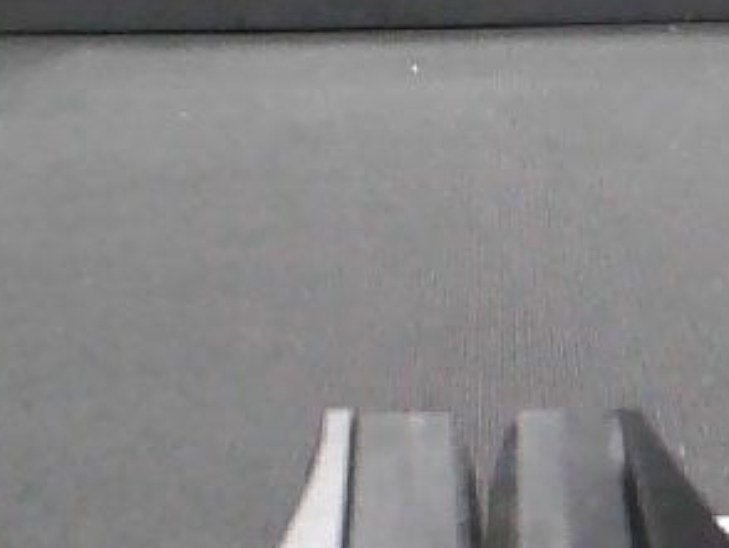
Operator: From the camera, how far is point (45, 212)?
Robot: about 67.8 centimetres
Operator: Okay, point (655, 546) versus point (722, 308): which one's closer to the camera?
Robot: point (655, 546)
Operator: Judging from the image, how far is point (514, 95) from point (541, 457)?
Robot: about 71.9 centimetres
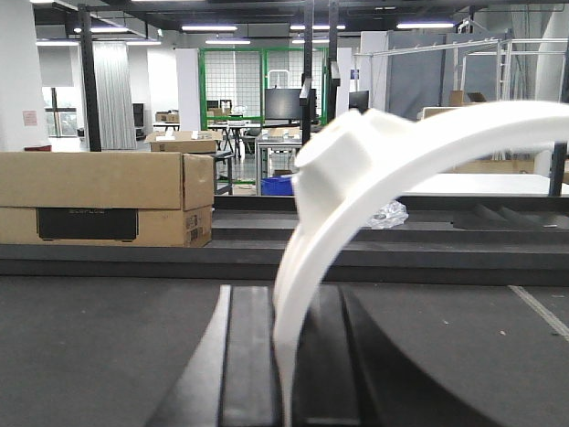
Operator: From the camera, how far is point (430, 145)?
Robot: about 7.6 centimetres
Operator: Okay, point (277, 347) versus point (45, 289): which one's closer to the camera?
Robot: point (277, 347)
Operator: Judging from the image, how far is point (471, 334) from point (277, 347)?
Robot: about 83.4 centimetres
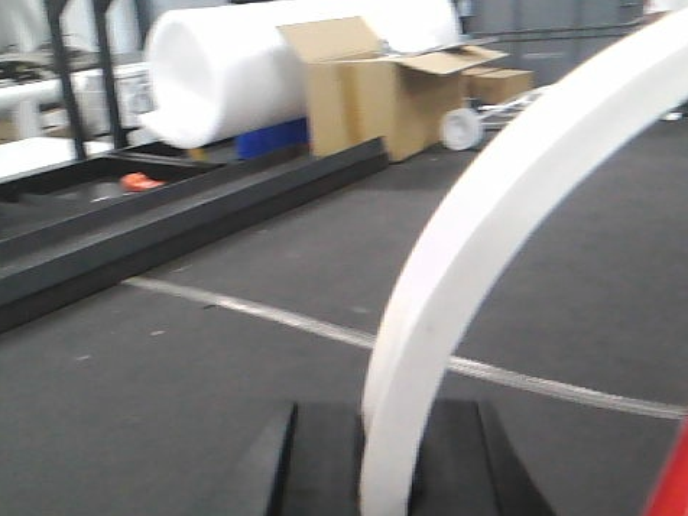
Operator: From the camera, how far is point (470, 197)?
Robot: about 9.4 centimetres
Operator: Okay, point (401, 315) versus point (148, 263): which one's closer to the camera?
Robot: point (401, 315)
Operator: Judging from the image, how far is point (336, 323) from point (401, 315)?
Robot: about 86.4 centimetres
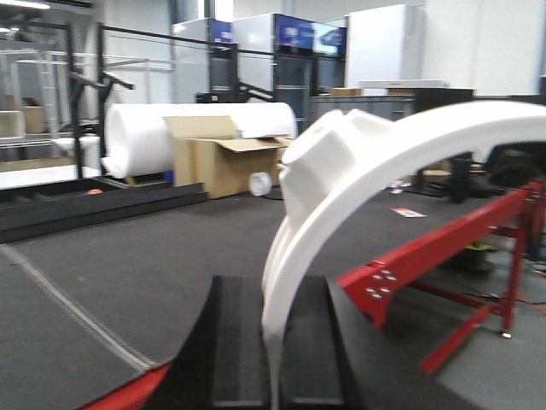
Operator: From the camera, how far is point (490, 121)?
Robot: about 8.5 centimetres
Operator: Okay, point (73, 378) versus point (446, 155): which one's closer to the camera?
Robot: point (446, 155)
Operator: Judging from the image, how far is point (326, 147) from point (490, 121)?
Robot: about 3.4 centimetres
